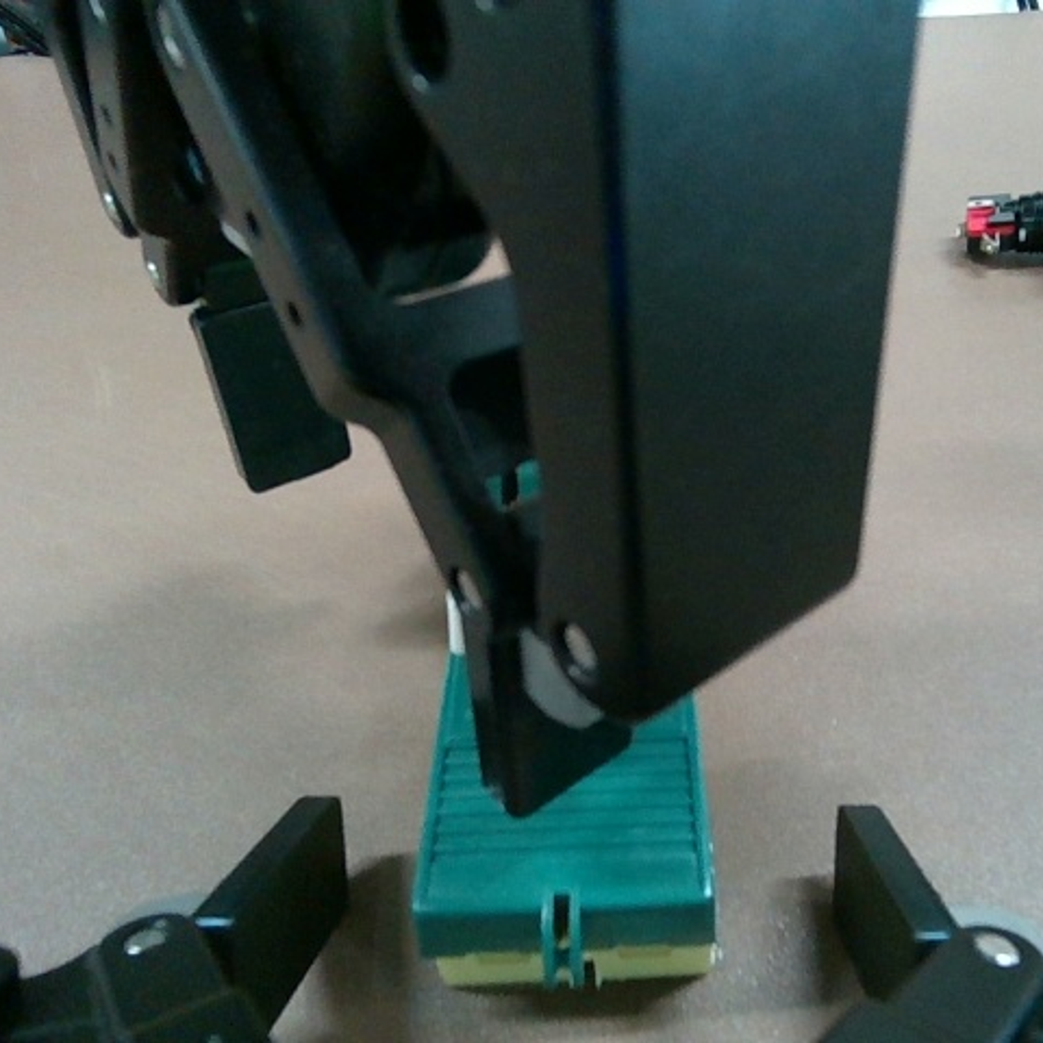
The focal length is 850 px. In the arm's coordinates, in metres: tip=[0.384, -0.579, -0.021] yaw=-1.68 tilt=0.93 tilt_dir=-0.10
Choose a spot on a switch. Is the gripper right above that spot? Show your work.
Switch: at (568, 835)
Going straight down, the gripper lands at: (590, 849)
Error right in the image ≈ 0.000 m
Error up in the image ≈ -0.019 m
Image right, in the arm's axes = (cos(yaw), sin(yaw)) = (cos(-1.68), sin(-1.68)) = (-0.109, -0.994)
Image up, in the arm's axes = (-sin(yaw), cos(yaw)) = (0.994, -0.109)
Move = error right × image right + error up × image up = 0.000 × (-0.109, -0.994) + (-0.019) × (0.994, -0.109) = (-0.019, 0.002) m
Target = tip + move = (0.384, -0.579) + (-0.019, 0.002) = (0.365, -0.577) m
Distance to move = √((-0.019)² + 0.002²) = 0.019 m
Lined up (within 0.02 m)? 0.019 < 0.02, so yes
